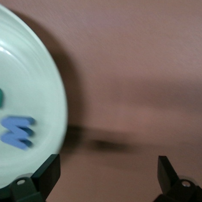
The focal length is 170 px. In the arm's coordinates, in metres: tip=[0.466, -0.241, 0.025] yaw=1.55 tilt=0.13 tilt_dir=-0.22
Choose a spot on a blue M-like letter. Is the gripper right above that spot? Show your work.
Blue M-like letter: pixel (17, 132)
Spot straight below the gripper: (111, 147)
Gap right in the image ≈ -0.102 m
Gap up in the image ≈ 0.026 m
Image right, in the arm's axes = (cos(yaw), sin(yaw)) = (cos(1.55), sin(1.55)) = (0.021, 1.000)
Image up, in the arm's axes = (-sin(yaw), cos(yaw)) = (-1.000, 0.021)
Move = gap right × image right + gap up × image up = -0.102 × (0.021, 1.000) + 0.026 × (-1.000, 0.021) = (-0.028, -0.101) m
New position = tip + move = (0.466, -0.241) + (-0.028, -0.101) = (0.438, -0.342) m
Length of the move = √((-0.028)² + (-0.101)²) = 0.105 m
Lined up (within 0.02 m)? 0.105 ≥ 0.02, so no
